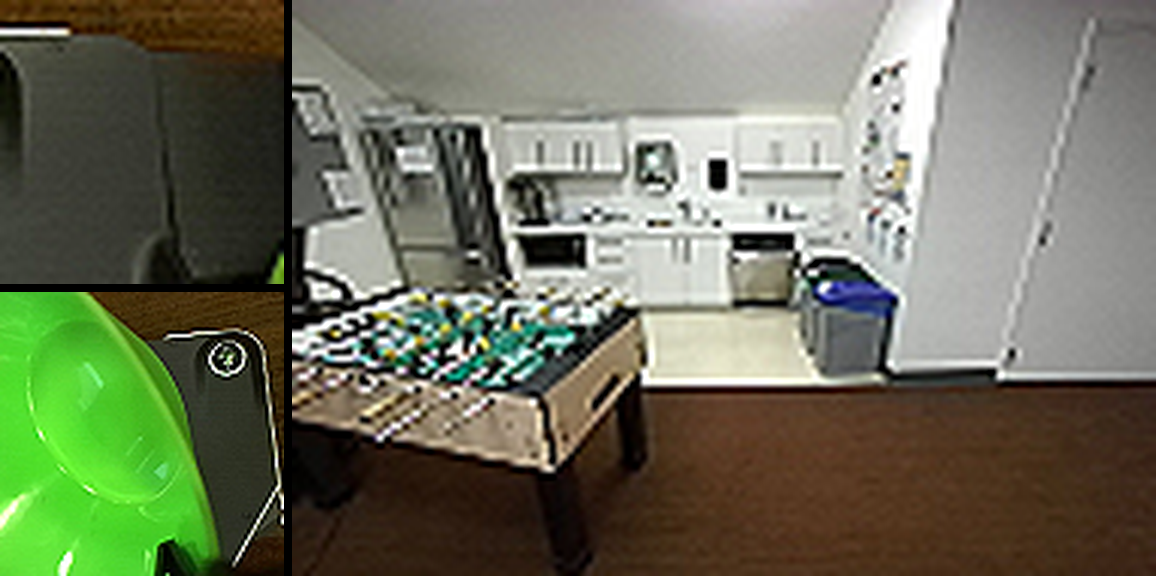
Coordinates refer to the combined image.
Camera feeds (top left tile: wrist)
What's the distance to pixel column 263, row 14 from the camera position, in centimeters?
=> About 89.1 cm
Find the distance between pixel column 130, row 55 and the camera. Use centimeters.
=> About 49.1 cm
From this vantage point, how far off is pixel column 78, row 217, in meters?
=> About 0.436 m
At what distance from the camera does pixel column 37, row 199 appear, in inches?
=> About 17.1 in
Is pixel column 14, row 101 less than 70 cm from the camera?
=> Yes
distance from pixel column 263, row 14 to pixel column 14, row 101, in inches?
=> About 22.6 in
